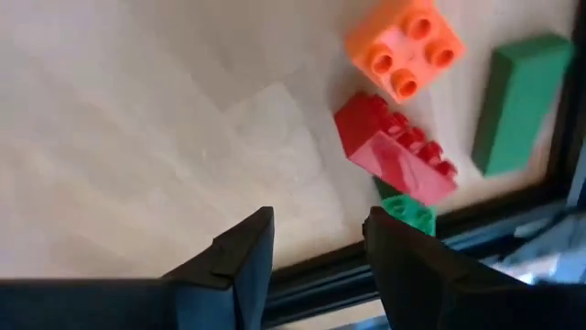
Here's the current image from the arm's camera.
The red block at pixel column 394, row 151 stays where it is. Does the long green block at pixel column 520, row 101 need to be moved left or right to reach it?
left
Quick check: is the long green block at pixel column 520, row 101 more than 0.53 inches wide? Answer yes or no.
yes
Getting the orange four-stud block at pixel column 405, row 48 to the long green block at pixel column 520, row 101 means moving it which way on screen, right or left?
right
